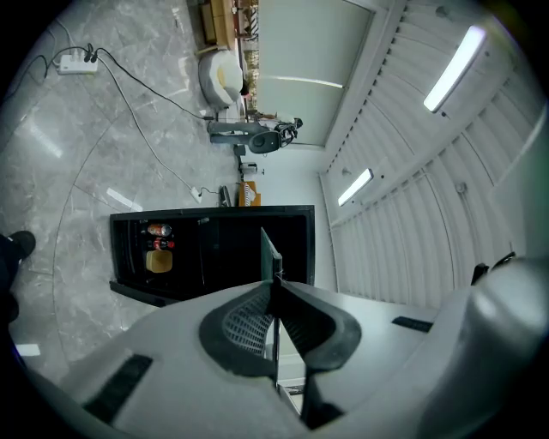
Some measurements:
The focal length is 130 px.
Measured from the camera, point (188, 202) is 123.0 centimetres away.
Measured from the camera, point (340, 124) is 243.3 centimetres away.
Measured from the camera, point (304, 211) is 44.1 centimetres away.
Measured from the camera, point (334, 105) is 217.2 centimetres away.
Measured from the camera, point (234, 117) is 211.0 centimetres away.
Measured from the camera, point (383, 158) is 169.4 centimetres away.
